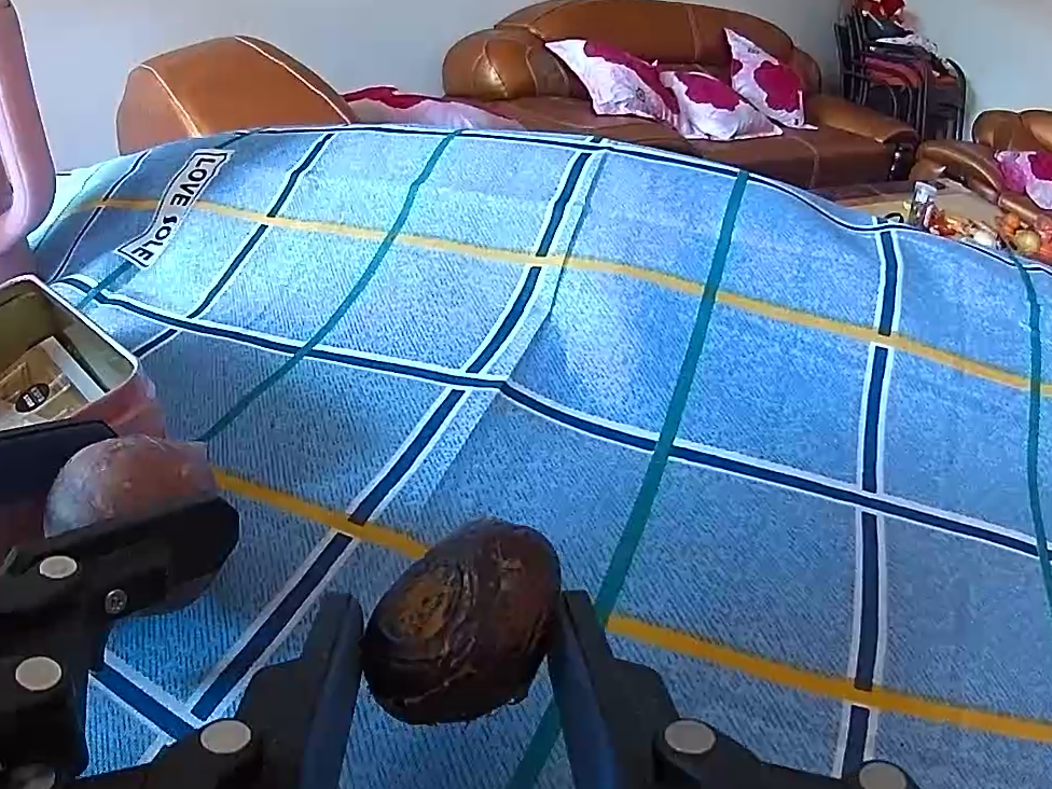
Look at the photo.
1. Turning the image 90 degrees clockwise, in which half would the tin at pixel column 12, row 333 land, top or bottom?
top
2. A crop window starts centred on the image; to bring it closer to the tin at pixel column 12, row 333, should it slide left or right?
left
